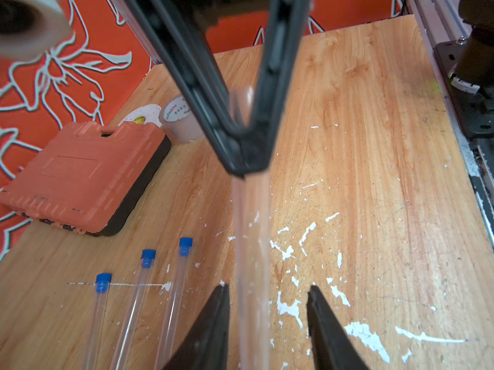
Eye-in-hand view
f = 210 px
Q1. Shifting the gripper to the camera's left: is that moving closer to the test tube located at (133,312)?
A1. yes

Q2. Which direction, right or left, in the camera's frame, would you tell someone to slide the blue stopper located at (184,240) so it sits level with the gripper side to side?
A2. right

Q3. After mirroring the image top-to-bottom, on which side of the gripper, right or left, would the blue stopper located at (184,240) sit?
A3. left

